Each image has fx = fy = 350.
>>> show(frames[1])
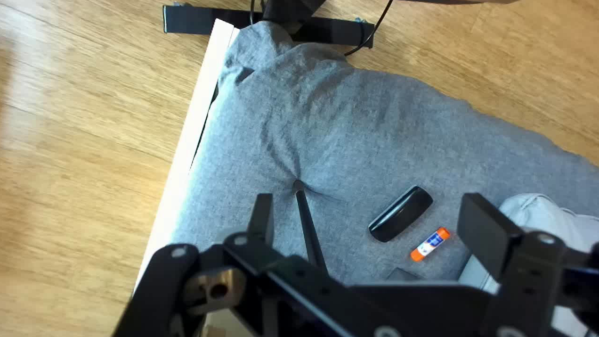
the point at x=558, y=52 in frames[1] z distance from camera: 1355 mm
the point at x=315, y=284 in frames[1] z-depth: 87 mm
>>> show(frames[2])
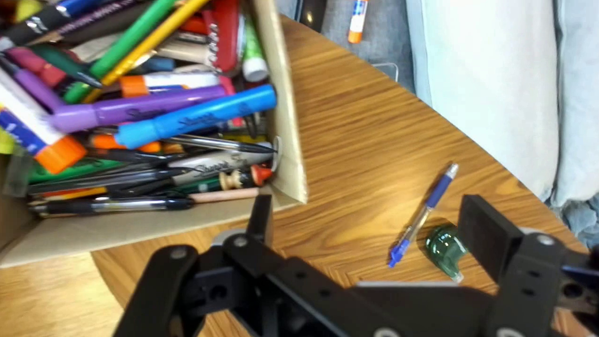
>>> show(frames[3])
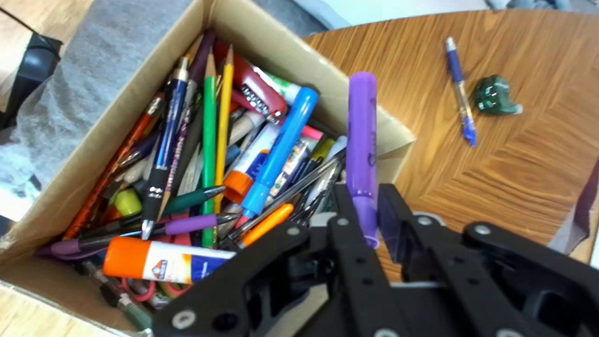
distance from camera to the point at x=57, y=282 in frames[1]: 1217 mm
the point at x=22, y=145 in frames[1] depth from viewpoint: 1107 mm
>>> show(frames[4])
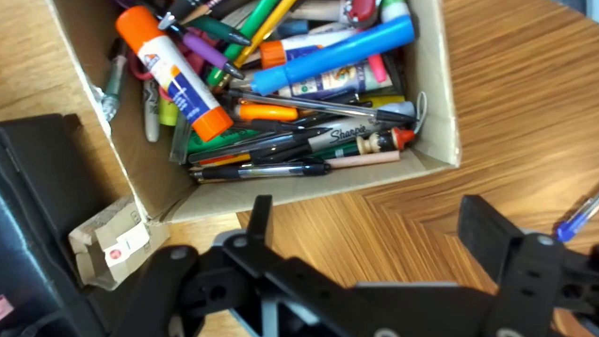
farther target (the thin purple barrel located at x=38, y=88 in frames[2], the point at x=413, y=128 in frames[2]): the point at x=413, y=128 in frames[2]
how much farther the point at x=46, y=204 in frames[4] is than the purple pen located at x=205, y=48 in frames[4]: 40 mm
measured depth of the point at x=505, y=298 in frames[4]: 80 mm
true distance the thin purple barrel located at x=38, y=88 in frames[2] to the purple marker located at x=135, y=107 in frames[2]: 64 mm
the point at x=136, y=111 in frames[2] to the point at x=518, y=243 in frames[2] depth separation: 131 mm
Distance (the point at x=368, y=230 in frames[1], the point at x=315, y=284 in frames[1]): 774 mm
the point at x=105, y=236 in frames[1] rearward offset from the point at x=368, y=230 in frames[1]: 380 mm
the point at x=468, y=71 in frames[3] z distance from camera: 456 mm
